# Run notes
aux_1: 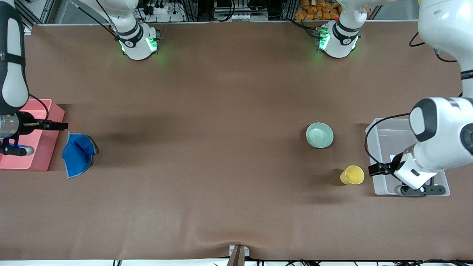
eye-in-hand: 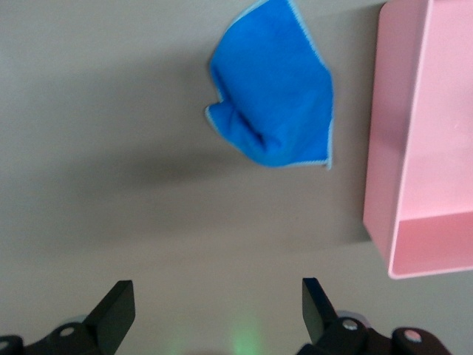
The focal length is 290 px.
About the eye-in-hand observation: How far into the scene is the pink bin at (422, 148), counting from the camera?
That's 39.0 cm.

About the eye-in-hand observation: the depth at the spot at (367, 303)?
It's about 53.6 cm away.

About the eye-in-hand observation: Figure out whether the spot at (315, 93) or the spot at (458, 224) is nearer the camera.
The spot at (315, 93) is closest.

